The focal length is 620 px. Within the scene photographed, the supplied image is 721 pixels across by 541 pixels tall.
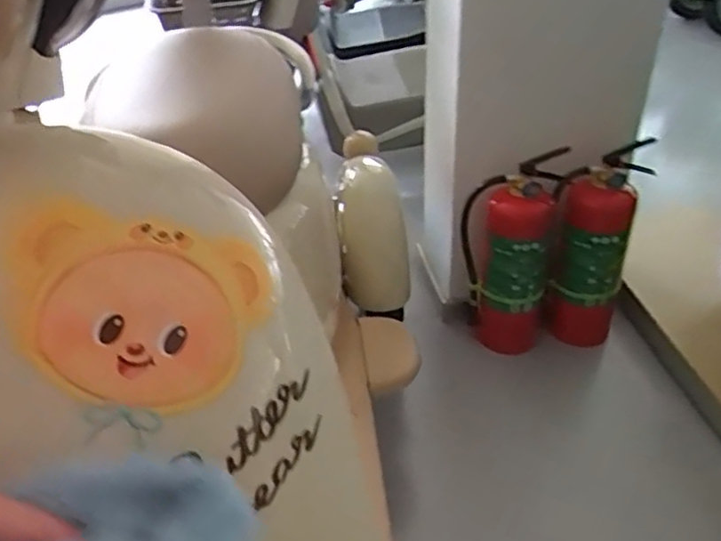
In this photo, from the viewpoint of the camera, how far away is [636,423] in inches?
51.06

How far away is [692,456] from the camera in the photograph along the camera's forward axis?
1.248 metres

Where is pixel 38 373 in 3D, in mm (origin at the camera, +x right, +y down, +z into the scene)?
(-144, 46, 269)

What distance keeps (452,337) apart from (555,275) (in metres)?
0.266

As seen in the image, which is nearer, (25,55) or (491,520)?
(25,55)

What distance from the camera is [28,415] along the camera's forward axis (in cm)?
26.8

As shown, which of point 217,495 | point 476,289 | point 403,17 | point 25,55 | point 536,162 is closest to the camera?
point 217,495

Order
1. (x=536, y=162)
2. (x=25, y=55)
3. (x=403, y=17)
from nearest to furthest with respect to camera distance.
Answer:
(x=25, y=55), (x=536, y=162), (x=403, y=17)

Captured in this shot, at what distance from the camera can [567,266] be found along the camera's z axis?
126.1cm

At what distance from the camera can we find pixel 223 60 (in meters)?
1.129

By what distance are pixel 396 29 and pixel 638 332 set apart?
1.340 meters

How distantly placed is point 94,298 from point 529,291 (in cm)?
105.9

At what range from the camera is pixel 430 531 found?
120.6 cm

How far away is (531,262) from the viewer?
3.941 ft

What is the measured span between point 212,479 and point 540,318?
116.1 cm

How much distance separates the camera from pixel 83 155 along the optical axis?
1.082 ft

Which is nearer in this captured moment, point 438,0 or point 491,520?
point 491,520

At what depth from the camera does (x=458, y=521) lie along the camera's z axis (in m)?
1.204

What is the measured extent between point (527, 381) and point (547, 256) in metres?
0.305

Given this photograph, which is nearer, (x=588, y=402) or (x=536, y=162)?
(x=536, y=162)

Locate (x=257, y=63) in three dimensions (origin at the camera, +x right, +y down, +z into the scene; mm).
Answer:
(-182, -363, 1088)

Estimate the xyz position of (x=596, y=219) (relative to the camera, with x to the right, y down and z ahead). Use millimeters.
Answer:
(440, -96, 1192)

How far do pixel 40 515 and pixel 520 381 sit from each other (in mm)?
1225
